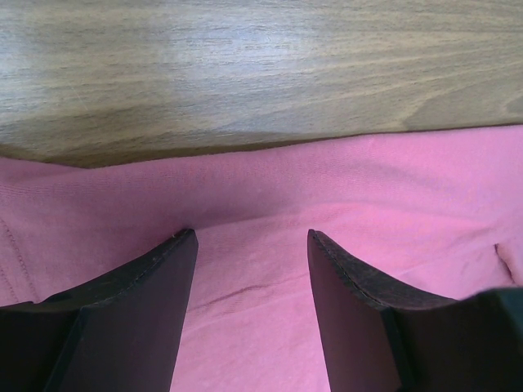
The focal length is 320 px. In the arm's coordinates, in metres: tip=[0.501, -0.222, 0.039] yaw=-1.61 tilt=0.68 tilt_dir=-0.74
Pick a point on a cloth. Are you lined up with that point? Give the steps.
Cloth: pixel (426, 206)
Where the gripper would land if lowered vertically: (237, 221)
Error right in the picture ~ 0.146 m
Error up in the picture ~ -0.021 m, ignoring height (the point only appears above the landing spot because of the viewpoint)
Picture right, in the arm's axes = (cos(yaw), sin(yaw)) = (cos(-1.61), sin(-1.61)) = (-0.039, -0.999)
Picture up, in the arm's axes = (-sin(yaw), cos(yaw)) = (0.999, -0.039)
Move = error right * picture right + error up * picture up = 0.146 * (-0.039, -0.999) + (-0.021) * (0.999, -0.039) = (-0.027, -0.145) m
New position = tip + move = (0.501, -0.222) + (-0.027, -0.145) = (0.474, -0.367) m
Distance to move = sqrt((-0.027)**2 + (-0.145)**2) = 0.147 m
Lined up (within 0.02 m)? 0.147 >= 0.02, so no
